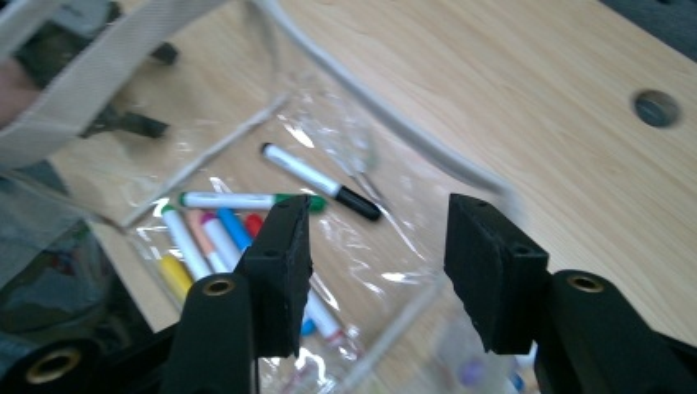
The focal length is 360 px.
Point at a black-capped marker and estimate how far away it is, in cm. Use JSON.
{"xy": [275, 153], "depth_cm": 34.3}
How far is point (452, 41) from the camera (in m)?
0.411
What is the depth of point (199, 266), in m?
0.307
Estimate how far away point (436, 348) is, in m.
0.291
